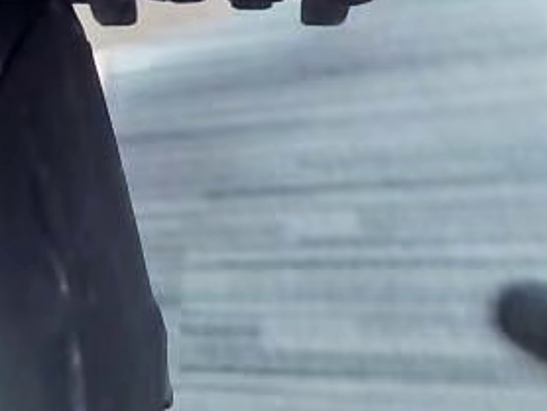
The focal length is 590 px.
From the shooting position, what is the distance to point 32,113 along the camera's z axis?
1.99 inches

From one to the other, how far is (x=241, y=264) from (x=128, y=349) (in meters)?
0.602

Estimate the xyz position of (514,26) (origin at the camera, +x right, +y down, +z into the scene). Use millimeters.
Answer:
(243, -184, 636)

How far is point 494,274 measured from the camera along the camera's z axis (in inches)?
24.19

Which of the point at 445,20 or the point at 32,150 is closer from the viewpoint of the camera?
the point at 32,150

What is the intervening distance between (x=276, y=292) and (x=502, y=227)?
0.228m

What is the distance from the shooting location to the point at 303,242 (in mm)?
658

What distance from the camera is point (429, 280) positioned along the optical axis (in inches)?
24.66

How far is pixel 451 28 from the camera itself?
649mm

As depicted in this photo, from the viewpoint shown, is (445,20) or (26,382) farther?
(445,20)

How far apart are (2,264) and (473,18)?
0.672 metres

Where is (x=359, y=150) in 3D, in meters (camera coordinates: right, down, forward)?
(0.091, -0.060, 0.656)

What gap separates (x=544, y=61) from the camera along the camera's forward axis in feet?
2.057

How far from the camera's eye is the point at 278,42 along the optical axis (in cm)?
69.2

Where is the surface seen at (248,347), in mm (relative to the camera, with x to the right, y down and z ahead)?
(-28, 149, 659)

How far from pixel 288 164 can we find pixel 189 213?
12.8cm

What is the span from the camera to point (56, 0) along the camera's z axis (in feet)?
0.190

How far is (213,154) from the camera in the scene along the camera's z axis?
695 mm

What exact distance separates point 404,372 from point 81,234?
600mm

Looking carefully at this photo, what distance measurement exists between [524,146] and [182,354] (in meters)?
0.412
